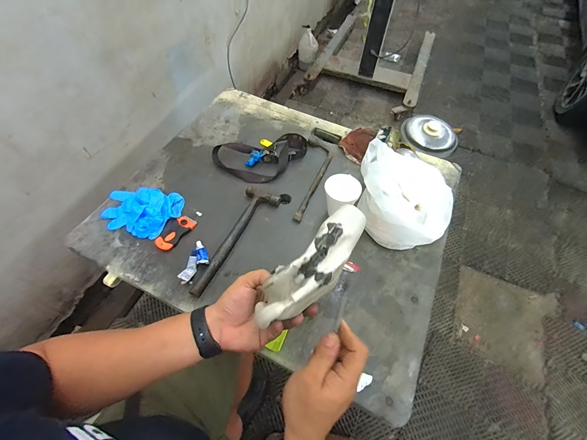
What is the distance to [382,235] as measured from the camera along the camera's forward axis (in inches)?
25.02

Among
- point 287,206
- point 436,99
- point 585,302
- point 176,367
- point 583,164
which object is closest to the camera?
point 176,367

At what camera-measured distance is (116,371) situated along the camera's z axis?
381 millimetres

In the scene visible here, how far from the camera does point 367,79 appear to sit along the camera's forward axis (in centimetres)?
206.9

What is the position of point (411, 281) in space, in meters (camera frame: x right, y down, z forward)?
(0.245, 0.127, 0.616)

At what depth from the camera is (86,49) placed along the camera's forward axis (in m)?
0.865

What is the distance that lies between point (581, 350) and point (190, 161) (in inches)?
62.49

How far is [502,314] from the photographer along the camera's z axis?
1239 millimetres

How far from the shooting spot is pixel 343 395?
1.073ft

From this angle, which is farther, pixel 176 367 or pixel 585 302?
pixel 585 302

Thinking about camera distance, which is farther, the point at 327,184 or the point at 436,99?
the point at 436,99

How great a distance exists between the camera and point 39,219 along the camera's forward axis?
0.919 meters

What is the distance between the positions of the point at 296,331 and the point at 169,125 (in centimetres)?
116.1

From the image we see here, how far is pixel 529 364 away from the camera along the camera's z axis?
44.33 inches

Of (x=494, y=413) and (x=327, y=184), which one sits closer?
(x=327, y=184)

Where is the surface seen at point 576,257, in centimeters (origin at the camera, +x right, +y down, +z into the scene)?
(134.6, 17.7, 141.0)

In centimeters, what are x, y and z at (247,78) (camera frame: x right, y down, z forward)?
(-28.8, -89.4, 186.6)

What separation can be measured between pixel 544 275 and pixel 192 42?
188.2 centimetres

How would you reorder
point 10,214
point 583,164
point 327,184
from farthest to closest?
point 583,164
point 10,214
point 327,184

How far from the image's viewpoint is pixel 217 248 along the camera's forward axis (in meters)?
0.639

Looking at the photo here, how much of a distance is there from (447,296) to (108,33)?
157.2 cm

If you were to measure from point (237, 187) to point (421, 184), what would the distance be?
0.433m

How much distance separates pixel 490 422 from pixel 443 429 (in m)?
0.167
